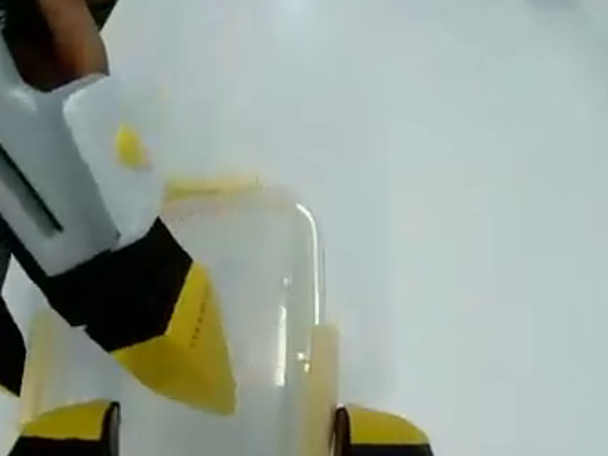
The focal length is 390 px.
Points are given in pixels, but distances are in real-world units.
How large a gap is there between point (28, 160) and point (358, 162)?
0.697 ft

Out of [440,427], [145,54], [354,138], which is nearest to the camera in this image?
[440,427]

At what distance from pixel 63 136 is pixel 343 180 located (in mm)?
198

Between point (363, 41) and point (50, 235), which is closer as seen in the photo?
point (50, 235)

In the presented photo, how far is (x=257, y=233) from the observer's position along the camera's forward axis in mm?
225

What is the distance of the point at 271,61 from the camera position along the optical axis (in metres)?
0.288

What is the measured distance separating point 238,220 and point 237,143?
0.190 feet

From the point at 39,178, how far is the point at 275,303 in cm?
16.2

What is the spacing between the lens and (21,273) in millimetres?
208

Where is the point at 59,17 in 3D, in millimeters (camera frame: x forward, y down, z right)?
(68, -51, -55)

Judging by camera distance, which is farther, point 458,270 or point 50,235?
point 458,270

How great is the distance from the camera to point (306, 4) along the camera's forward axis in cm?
32.6

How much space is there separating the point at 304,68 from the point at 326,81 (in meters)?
0.022

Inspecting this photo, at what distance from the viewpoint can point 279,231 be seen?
8.87 inches

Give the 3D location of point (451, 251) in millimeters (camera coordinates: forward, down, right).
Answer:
(222, 14, 90)

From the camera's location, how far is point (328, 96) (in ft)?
0.890

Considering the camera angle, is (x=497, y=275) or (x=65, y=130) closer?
(x=65, y=130)

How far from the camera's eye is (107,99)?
6.5 cm

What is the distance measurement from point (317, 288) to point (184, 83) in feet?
0.627

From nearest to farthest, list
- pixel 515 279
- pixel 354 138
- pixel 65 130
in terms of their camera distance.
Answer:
pixel 65 130
pixel 515 279
pixel 354 138

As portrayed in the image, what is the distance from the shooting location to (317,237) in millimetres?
224

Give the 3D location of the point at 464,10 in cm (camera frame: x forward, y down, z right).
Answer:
(33.3, -22.0, 18.1)

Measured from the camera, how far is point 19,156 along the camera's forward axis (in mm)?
53
